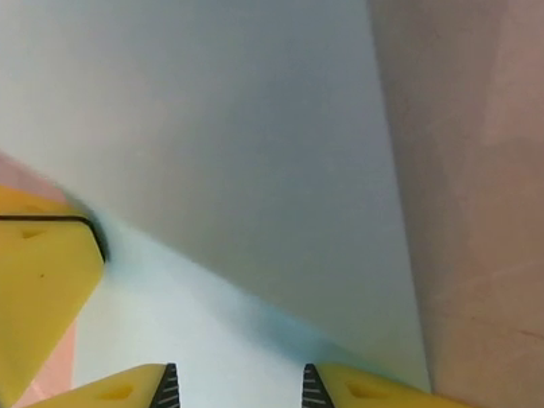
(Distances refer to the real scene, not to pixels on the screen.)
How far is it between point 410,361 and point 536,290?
0.075 ft

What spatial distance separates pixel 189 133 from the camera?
0.094 meters

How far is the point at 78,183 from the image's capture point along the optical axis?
5.02 inches

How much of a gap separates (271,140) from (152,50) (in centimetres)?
3.0

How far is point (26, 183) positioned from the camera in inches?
5.86

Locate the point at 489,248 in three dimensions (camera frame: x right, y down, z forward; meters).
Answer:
(0.026, 0.005, 0.067)

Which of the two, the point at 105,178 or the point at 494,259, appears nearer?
the point at 494,259

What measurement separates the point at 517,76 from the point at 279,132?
34mm

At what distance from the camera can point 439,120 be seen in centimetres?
6.5

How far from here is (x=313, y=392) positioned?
8.3cm

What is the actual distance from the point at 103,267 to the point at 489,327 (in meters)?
0.090

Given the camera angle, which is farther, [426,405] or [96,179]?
[96,179]

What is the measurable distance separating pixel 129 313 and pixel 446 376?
3.19 inches

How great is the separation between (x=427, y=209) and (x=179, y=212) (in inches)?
2.01

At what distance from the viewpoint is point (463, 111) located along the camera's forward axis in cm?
6.3

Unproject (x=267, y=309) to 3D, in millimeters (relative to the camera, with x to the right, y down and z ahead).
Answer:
(-1, 19, 96)

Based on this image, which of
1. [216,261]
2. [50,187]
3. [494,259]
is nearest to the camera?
[494,259]

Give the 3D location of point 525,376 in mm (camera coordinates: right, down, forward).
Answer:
(32, 22, 69)

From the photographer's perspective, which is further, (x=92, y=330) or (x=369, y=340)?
(x=92, y=330)

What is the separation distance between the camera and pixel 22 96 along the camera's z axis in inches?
5.22

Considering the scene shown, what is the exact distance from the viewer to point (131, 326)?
13.3 centimetres

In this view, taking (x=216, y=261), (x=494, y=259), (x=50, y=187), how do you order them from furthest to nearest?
(x=50, y=187) → (x=216, y=261) → (x=494, y=259)

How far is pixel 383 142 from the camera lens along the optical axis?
71 mm
